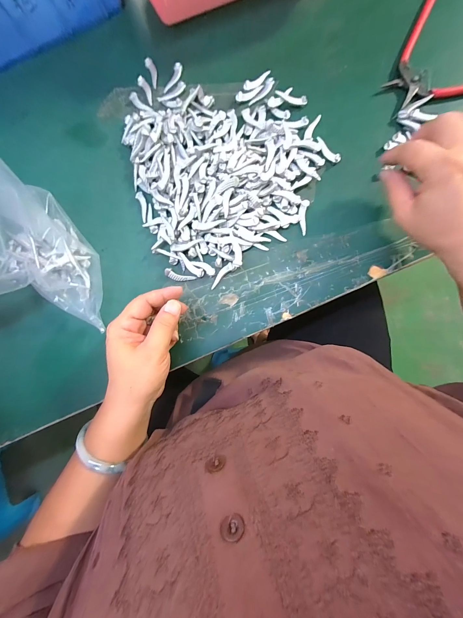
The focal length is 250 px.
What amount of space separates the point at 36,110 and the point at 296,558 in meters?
0.568

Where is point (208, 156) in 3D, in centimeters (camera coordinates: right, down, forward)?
(-2.7, -17.5, 28.6)

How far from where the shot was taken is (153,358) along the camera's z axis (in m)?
0.221

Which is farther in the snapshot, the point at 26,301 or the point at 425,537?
the point at 26,301

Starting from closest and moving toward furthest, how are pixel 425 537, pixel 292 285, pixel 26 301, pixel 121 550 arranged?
pixel 425 537, pixel 121 550, pixel 292 285, pixel 26 301

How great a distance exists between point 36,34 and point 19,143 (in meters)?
0.139

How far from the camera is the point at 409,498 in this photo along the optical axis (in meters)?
0.128

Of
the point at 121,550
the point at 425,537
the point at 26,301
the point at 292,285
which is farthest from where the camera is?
the point at 26,301

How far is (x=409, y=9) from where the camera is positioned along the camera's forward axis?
0.965 ft

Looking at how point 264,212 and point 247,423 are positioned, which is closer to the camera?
point 247,423

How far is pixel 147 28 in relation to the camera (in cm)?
33.4

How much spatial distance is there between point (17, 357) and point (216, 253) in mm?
293

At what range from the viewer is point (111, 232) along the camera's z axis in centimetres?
32.2

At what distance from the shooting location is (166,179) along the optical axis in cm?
29.7

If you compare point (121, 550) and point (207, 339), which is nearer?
point (121, 550)

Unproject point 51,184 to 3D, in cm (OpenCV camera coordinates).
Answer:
(-24.8, -17.2, 34.4)

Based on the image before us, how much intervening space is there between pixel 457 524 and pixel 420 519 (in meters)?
0.014

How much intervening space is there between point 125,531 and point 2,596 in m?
0.148

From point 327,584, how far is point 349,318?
1.208ft

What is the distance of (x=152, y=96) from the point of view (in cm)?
32.7

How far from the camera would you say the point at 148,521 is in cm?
16.1

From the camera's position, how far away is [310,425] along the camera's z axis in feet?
0.570

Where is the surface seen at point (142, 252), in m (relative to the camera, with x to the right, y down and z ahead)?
(-0.112, -0.072, 0.315)
